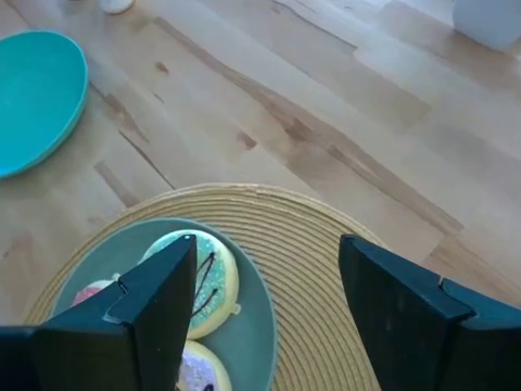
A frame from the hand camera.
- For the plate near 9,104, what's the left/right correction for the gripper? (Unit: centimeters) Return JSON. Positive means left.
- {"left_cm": 28.3}
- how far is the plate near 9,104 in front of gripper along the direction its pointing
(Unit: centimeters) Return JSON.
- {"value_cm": 32.6}
